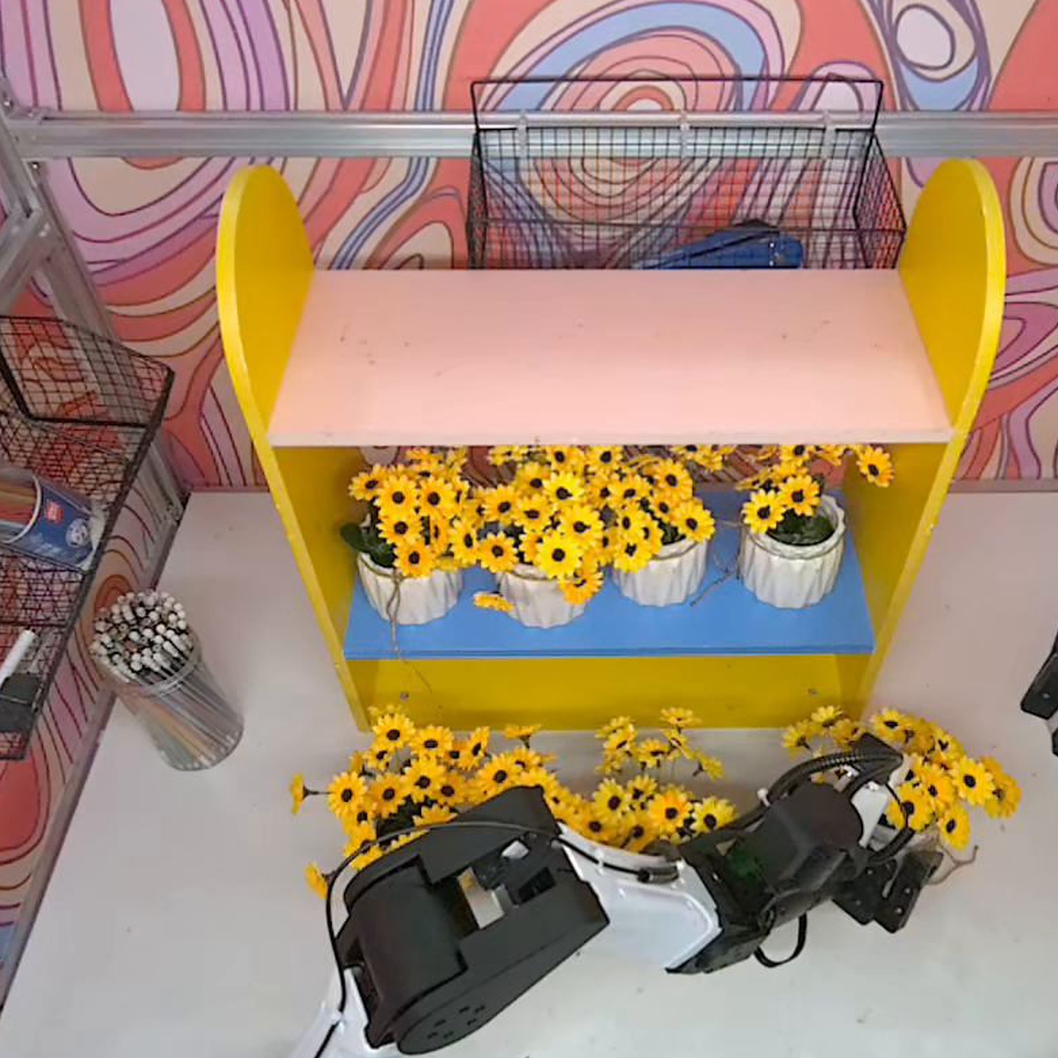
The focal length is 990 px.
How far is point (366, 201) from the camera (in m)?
0.981
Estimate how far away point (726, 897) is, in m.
0.721
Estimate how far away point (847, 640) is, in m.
0.913
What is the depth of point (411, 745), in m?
0.817
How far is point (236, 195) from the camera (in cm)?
65.6
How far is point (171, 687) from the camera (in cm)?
88.7
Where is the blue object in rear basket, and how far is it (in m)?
(752, 247), 0.904 m
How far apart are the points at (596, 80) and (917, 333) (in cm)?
38.6
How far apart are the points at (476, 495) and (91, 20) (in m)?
0.523
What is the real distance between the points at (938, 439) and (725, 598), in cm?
29.6
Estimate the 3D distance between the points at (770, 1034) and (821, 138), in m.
0.784
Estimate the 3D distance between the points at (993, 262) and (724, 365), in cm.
19.6
